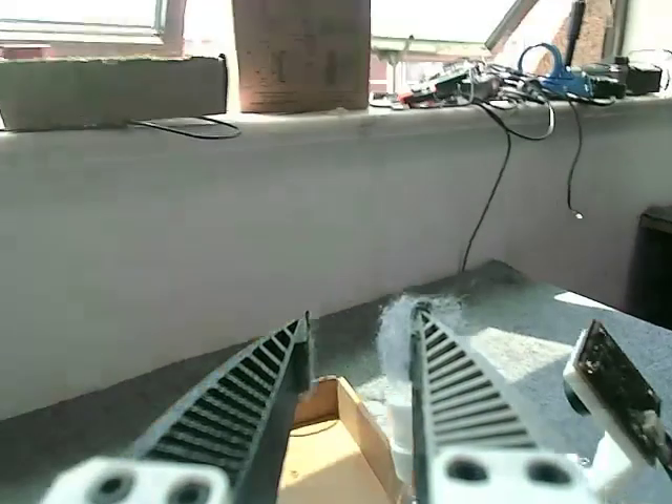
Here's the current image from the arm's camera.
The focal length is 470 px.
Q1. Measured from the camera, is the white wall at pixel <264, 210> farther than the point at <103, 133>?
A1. Yes.

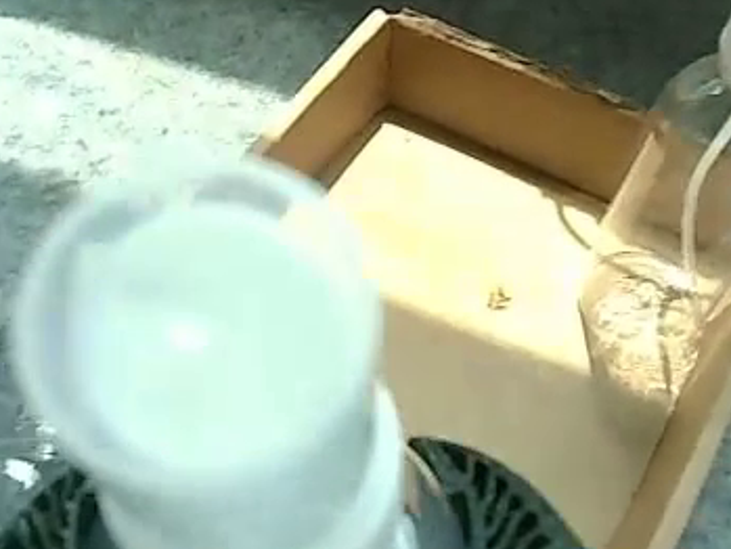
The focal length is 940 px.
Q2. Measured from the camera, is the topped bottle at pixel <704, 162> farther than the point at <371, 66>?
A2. No.

